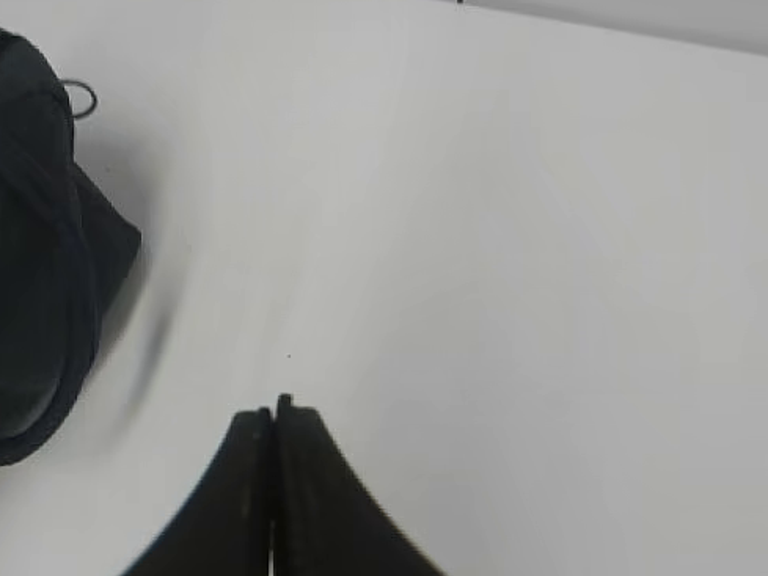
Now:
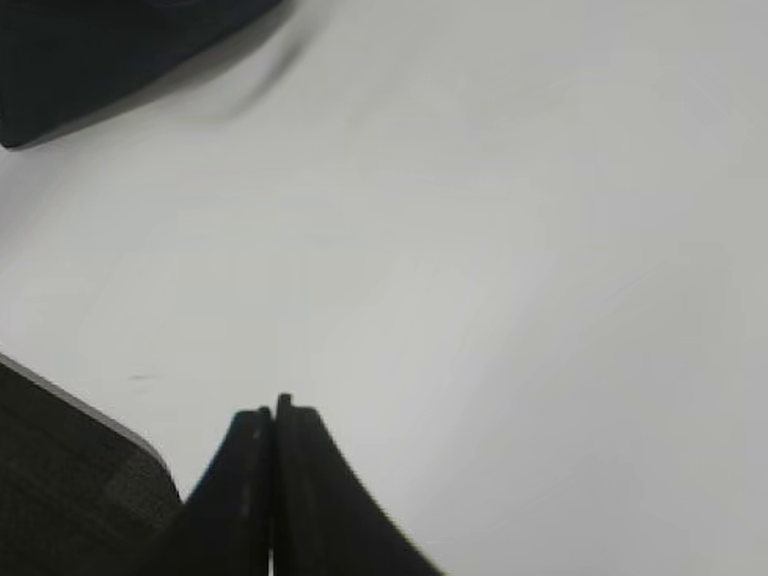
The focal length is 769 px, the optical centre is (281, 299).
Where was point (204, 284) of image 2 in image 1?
out of view
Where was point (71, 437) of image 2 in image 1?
hidden
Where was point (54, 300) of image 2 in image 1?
out of view
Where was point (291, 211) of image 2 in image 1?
hidden
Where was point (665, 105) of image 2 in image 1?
[547, 310]
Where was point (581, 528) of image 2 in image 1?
out of view
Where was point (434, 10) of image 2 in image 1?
[294, 231]
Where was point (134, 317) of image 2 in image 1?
out of view
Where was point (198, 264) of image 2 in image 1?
out of view
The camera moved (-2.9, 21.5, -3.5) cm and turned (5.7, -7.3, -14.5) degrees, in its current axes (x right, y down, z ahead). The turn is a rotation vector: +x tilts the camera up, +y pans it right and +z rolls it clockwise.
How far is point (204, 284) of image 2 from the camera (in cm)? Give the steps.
Match in image 1: out of view, so can't triangulate
Estimated depth: about 40.2 cm
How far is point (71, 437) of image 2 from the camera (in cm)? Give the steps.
Match in image 1: hidden, so can't triangulate
Estimated depth: about 122.1 cm
